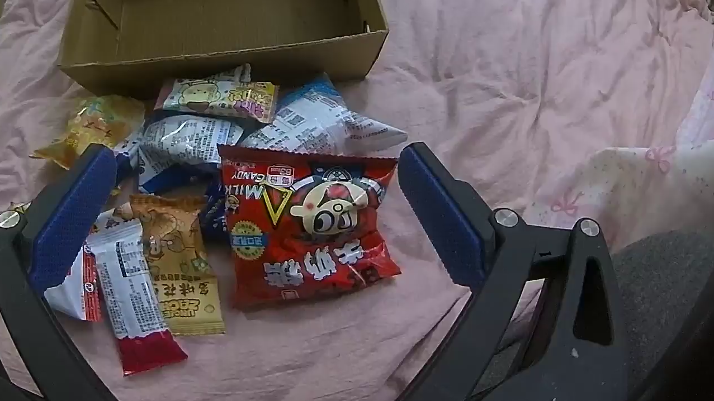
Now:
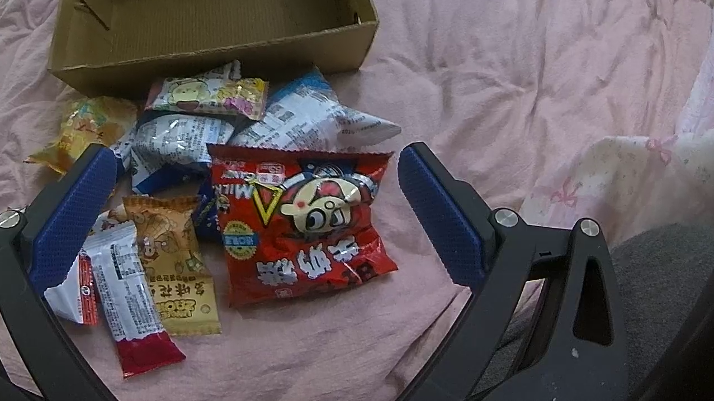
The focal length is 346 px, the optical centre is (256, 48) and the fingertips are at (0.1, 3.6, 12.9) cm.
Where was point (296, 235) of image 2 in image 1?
[304, 236]
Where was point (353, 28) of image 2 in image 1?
[362, 36]
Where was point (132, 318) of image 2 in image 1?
[135, 315]
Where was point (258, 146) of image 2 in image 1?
[268, 148]
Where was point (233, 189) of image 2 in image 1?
[243, 190]
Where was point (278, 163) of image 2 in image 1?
[288, 165]
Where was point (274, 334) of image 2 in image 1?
[278, 335]
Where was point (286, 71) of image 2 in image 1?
[296, 76]
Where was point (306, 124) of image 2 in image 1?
[316, 129]
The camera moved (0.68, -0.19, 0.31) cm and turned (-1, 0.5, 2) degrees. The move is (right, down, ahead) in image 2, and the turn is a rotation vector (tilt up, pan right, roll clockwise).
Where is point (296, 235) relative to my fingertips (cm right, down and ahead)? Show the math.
Match in image 1: (304, 236)
Lens distortion: too large to triangulate
Depth by eye ≈ 16.4 cm
Right of the camera ≈ 2.1 cm
Down from the camera ≈ 10.0 cm
Offset = (right, down, depth) - fingertips = (2.1, 10.0, 16.4) - (0.1, 3.6, 12.9) = (2.0, 6.4, 3.5) cm
Between the fingers? no
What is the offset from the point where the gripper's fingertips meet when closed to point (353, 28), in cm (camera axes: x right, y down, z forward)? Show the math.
Match in image 1: (362, 36)
Lens distortion: small
With the camera's turn undone = (362, 36) rotated by (1, -0.5, -2) degrees = (358, 26)
Disparity in x = 358 - 353 = 5 px, too small to triangulate
Depth by eye ≈ 25.1 cm
Right of the camera ≈ 7.2 cm
Down from the camera ≈ -1.5 cm
Offset = (right, down, depth) - fingertips = (7.2, -1.5, 25.1) - (0.1, 3.6, 12.9) = (7.1, -5.1, 12.2) cm
Between the fingers? no
